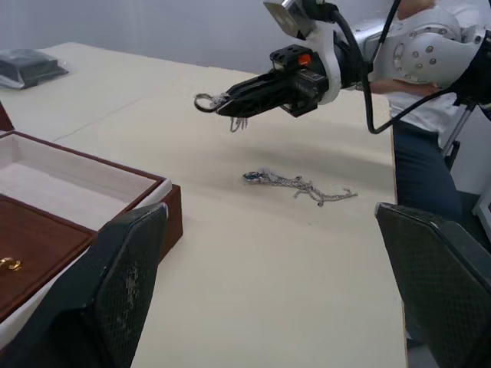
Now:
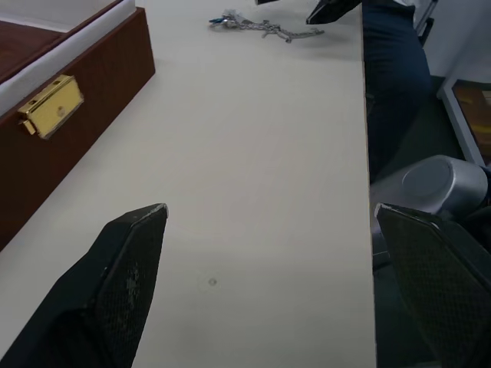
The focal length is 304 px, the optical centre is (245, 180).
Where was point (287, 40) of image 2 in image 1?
[319, 203]
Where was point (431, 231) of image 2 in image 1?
on the gripper
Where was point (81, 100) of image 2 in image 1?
hidden
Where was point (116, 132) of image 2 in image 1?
hidden
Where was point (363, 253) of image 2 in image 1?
out of view
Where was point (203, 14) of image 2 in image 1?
[239, 163]
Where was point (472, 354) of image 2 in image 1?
on the gripper
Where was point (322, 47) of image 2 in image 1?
[355, 215]
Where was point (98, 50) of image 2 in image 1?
hidden
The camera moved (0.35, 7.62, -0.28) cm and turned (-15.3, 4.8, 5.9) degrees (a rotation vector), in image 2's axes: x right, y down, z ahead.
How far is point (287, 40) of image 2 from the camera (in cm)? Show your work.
In image 1: (319, 203)
Lens distortion: small
Corrected for the turn = (319, 203) rotated by (15.3, -4.8, -5.9) degrees = (291, 115)
Disparity in y = 115 - 40 = 75 px
Pixels from centre = 115 - 180 = -65 px
Depth = (focal length × move down - pixels from centre × move ahead) / disparity = (304 × 7.62 - (-65) × (-0.28)) / 75 = (2316.48 - 18.2) / 75 = 2298.28 / 75 = 30.6 cm
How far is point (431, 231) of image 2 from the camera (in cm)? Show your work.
In image 1: it moves with the camera, so can't triangulate
Estimated depth ≈ 7.3 cm
